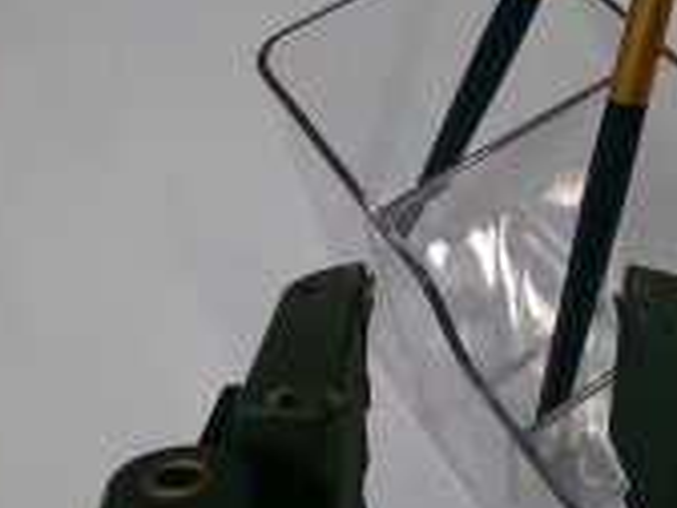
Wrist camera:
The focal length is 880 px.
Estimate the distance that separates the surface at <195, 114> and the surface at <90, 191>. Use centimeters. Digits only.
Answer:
4.3
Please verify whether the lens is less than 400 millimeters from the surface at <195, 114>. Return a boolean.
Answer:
True
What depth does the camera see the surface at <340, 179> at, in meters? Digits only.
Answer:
0.151
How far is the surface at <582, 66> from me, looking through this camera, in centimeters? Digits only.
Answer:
17.9
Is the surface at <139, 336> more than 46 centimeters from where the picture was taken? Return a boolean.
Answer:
False
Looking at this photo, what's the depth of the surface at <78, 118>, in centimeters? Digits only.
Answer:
31.4
